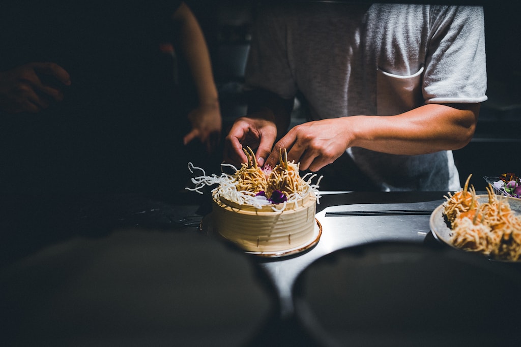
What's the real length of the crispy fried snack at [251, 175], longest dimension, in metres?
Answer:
0.072 metres
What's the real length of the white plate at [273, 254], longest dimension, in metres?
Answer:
0.174 metres
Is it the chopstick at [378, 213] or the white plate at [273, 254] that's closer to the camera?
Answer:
the white plate
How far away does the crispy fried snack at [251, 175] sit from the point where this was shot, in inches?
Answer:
23.7 inches
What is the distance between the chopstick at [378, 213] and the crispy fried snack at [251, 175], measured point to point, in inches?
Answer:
9.5 inches
